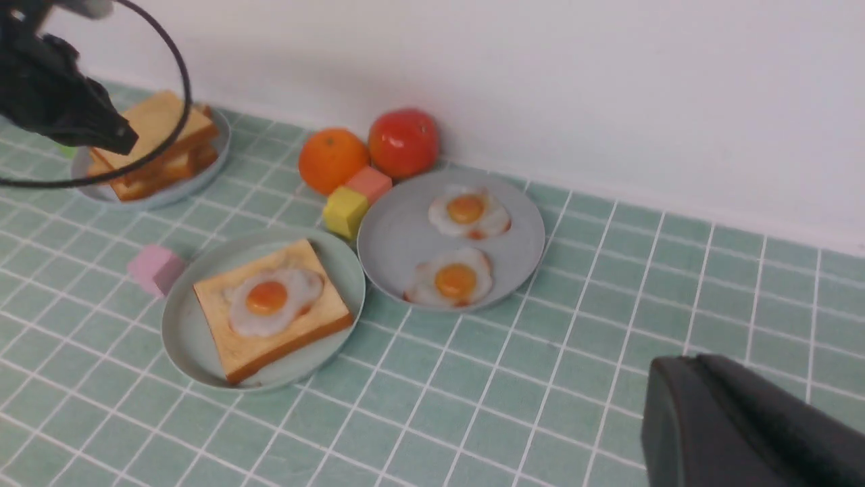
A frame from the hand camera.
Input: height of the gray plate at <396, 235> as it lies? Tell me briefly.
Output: It's 15 mm tall.
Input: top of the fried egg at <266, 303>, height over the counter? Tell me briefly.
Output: It reaches 34 mm.
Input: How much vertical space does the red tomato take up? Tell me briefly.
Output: It's 77 mm tall.
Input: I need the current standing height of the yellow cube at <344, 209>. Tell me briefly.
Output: I'd say 36 mm.
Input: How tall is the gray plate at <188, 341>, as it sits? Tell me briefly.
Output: It's 17 mm tall.
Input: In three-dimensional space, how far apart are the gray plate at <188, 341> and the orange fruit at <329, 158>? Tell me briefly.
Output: I'd say 232 mm.
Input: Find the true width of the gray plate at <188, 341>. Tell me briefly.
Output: About 189 mm, judging by the image.
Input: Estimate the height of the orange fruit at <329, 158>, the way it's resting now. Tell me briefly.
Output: It's 61 mm tall.
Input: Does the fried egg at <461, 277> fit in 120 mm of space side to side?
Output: yes
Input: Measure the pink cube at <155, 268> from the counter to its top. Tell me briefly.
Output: I'd say 36 mm.
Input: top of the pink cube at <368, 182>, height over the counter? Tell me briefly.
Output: Its top is 35 mm up.
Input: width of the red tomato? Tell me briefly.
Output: I'd say 77 mm.
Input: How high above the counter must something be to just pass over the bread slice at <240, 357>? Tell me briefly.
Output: Its top is 28 mm up.
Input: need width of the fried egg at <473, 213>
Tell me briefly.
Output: Best guess: 86 mm.
